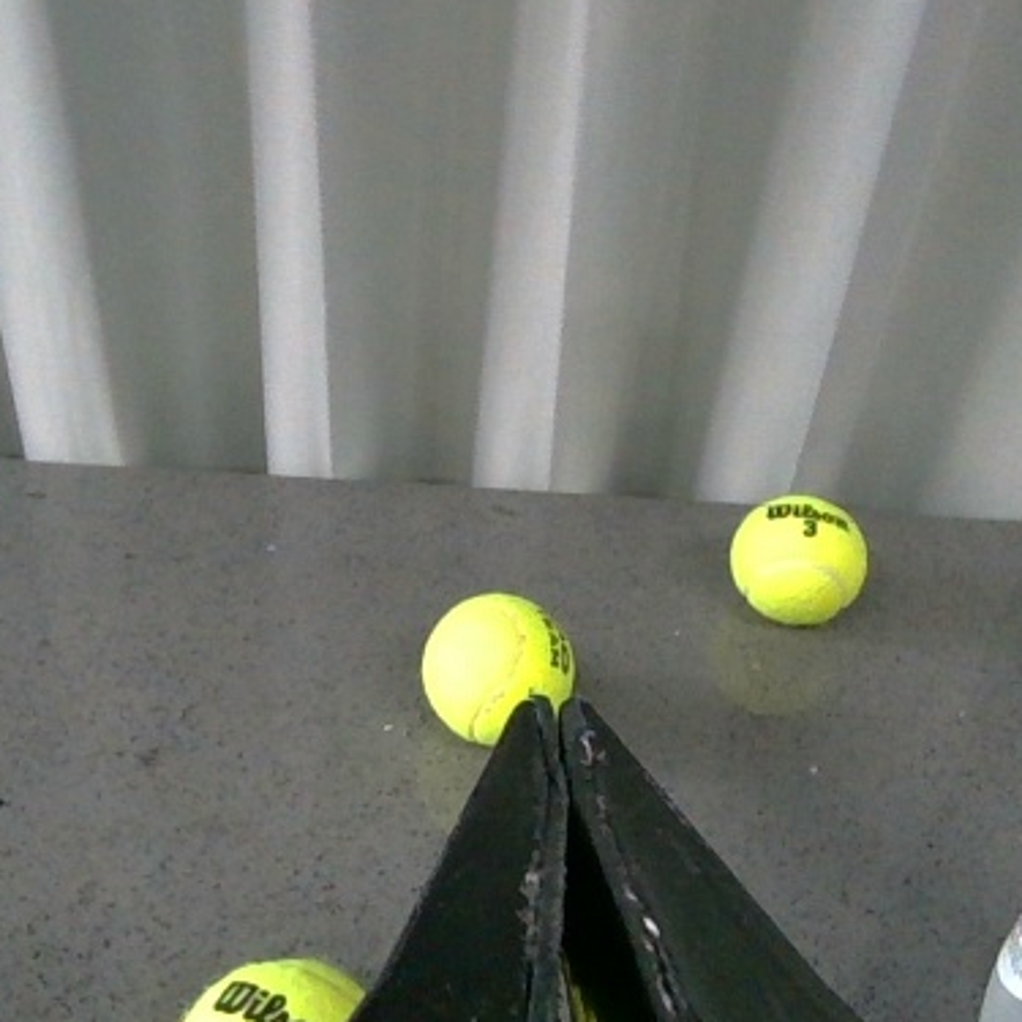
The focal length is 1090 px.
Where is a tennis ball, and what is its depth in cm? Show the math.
Pixel: (497, 666)
Edges: (426, 701), (559, 627)
Size in the image = √((559 - 426)² + (701 - 627)²) = 152 px
True size ≈ 6.6 cm
Depth = focal length × true size / size in the image = 1090 × 6.6 / 152 = 47.3 cm
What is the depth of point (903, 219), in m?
0.598
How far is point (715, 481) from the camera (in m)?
0.693
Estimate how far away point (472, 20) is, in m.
0.558
